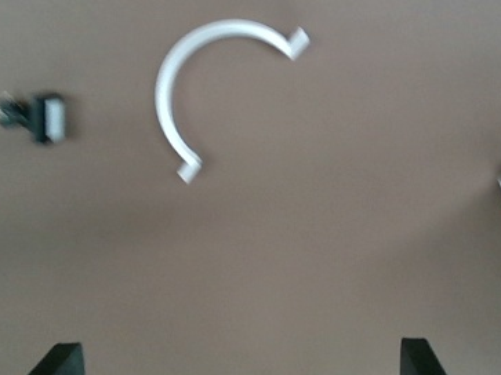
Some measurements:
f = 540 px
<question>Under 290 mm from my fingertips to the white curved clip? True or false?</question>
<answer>false</answer>
